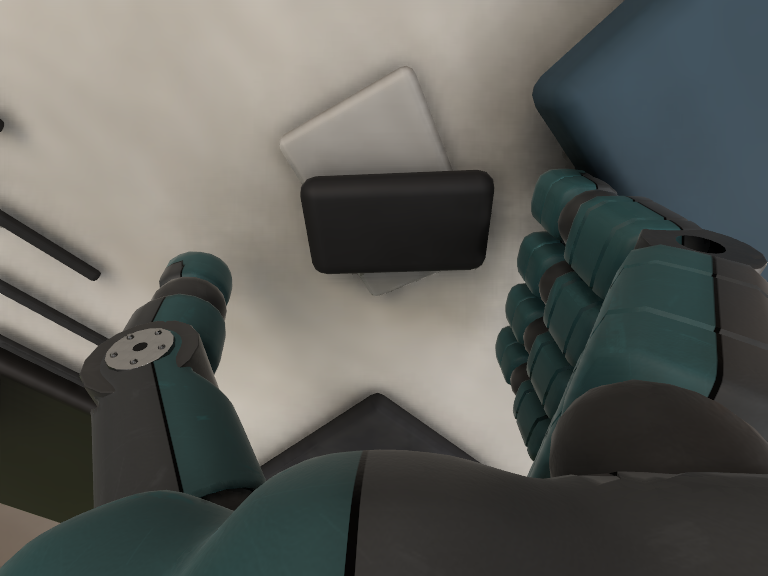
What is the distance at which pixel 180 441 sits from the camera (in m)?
0.082

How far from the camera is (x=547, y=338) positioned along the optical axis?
0.143 metres

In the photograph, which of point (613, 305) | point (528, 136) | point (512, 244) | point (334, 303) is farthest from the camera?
point (334, 303)

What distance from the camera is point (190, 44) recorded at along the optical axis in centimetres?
15.2

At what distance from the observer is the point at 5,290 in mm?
213

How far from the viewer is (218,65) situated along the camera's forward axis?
156 millimetres

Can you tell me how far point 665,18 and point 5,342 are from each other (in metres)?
0.381

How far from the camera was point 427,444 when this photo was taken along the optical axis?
0.280 metres

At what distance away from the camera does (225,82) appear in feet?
0.523

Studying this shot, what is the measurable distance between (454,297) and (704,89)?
0.142 metres

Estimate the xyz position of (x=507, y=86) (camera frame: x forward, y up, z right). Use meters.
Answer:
(0.159, 0.091, 0.056)

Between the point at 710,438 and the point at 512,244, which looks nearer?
the point at 710,438

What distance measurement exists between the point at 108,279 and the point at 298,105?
6.42 inches

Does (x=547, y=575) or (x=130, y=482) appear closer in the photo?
(x=547, y=575)

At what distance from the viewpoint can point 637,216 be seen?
9.9 cm

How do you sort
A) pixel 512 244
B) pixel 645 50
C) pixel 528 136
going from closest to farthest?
1. pixel 645 50
2. pixel 528 136
3. pixel 512 244

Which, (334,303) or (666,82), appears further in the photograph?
(334,303)

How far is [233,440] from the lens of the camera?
8.9cm

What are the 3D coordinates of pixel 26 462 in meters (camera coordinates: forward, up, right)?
(0.302, -0.149, -0.306)

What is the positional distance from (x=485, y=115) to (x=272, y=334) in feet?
0.604

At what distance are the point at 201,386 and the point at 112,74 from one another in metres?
0.154

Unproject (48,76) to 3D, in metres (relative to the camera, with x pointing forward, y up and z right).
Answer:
(0.159, 0.095, -0.151)

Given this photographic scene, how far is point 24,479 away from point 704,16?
1.745ft
